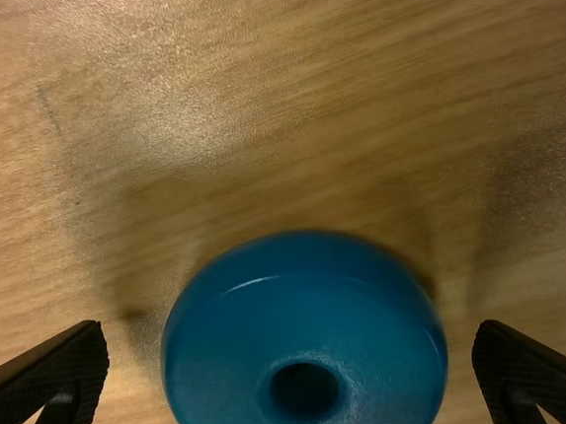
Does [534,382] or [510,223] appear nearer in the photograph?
[534,382]

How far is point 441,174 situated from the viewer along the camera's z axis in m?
0.087

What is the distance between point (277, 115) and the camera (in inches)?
3.29

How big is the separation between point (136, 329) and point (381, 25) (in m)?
0.096

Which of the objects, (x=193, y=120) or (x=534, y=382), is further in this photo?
(x=193, y=120)

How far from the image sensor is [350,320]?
0.080 m

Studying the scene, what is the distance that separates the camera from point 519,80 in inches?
3.14

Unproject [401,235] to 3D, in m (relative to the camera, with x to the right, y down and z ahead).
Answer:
(0.028, 0.006, 0.093)

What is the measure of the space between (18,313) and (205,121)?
7.5 centimetres

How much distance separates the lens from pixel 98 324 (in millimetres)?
81

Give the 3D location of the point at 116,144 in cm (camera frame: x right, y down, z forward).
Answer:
(-3.8, -1.5, 8.7)

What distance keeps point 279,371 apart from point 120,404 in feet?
0.186

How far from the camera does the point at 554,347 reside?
103mm

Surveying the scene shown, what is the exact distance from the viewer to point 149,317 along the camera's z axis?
0.103 meters

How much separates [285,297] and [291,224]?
0.020 metres

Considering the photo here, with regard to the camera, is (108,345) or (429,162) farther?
(108,345)

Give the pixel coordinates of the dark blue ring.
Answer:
[302, 333]

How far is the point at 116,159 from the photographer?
88 millimetres
